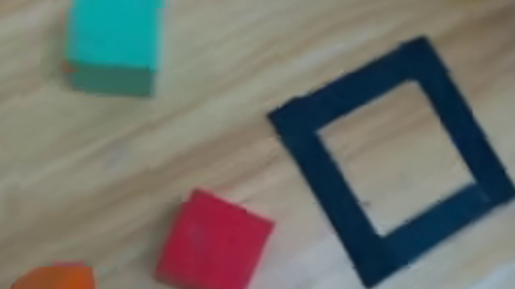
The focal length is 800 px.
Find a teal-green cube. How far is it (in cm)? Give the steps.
Position in the image: (114, 23)
Edges: (69, 32), (158, 43)
Apparent size = √((158 − 69)² + (43 − 32)²) = 90 px
Actual size ≈ 3.9 cm
Distance from the camera = focal length × actual size / apparent size = 800 × 3.9 / 90 = 34.7 cm
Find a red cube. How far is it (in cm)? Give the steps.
Position in the image: (219, 239)
Edges: (172, 231), (256, 266)
Apparent size = √((256 − 172)² + (266 − 231)²) = 91 px
Actual size ≈ 4.0 cm
Distance from the camera = focal length × actual size / apparent size = 800 × 4.0 / 91 = 35.2 cm
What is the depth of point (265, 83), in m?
0.408
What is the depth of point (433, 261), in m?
0.409
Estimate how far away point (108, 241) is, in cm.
38.0
